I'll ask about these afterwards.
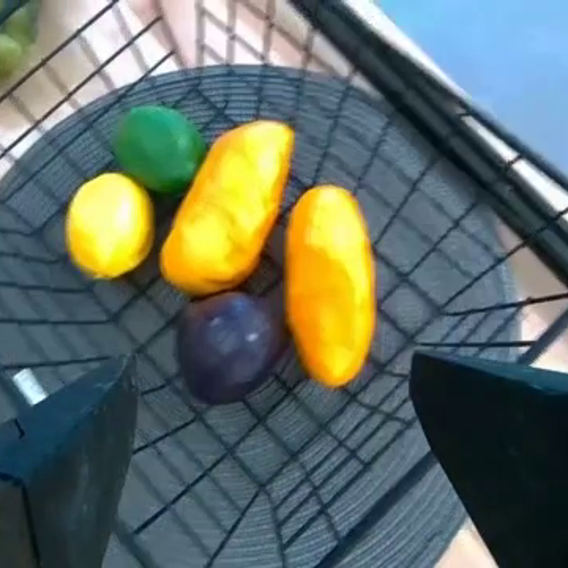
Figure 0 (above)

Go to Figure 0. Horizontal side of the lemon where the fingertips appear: right
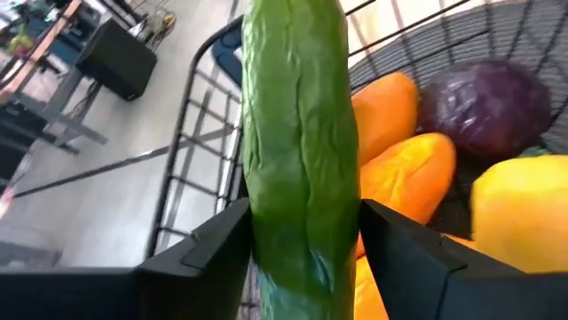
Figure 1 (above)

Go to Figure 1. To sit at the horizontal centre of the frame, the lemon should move left.
